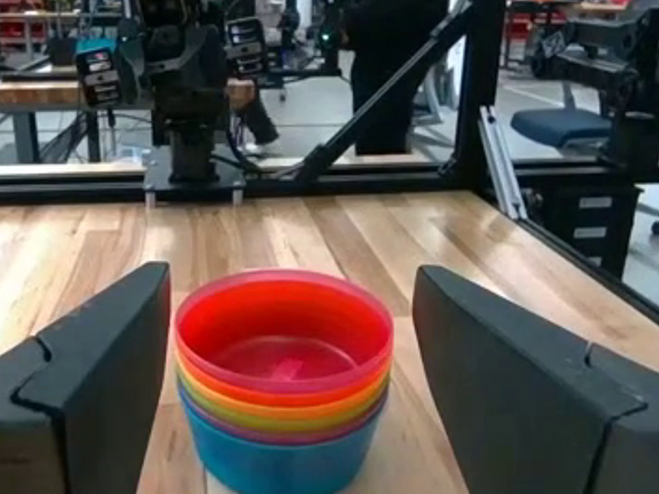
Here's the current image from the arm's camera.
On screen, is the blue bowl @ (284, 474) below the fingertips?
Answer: Yes
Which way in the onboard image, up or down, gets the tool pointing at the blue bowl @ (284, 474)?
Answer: Down
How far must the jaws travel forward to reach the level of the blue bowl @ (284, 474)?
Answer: 13.9 centimetres
